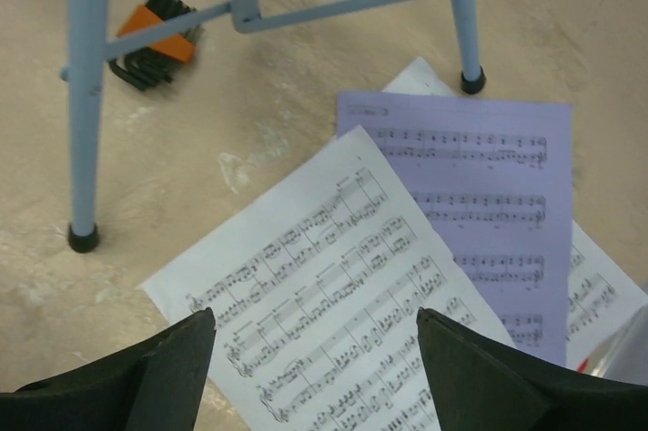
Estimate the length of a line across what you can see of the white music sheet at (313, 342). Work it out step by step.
True size ≈ 21.1 cm
Edges: (232, 403), (445, 244)
Apparent size = √((445 − 232)² + (403 − 244)²) = 266 px
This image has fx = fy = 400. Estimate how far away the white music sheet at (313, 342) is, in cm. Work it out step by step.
Distance from the camera = focal length × true size / apparent size = 400 × 21.1 / 266 = 31.7 cm
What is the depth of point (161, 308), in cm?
29.3
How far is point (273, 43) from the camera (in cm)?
31.4
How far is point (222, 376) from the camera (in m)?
0.297
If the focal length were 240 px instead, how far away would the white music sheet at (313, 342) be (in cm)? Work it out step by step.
Distance from the camera = focal length × true size / apparent size = 240 × 21.1 / 266 = 19.0 cm
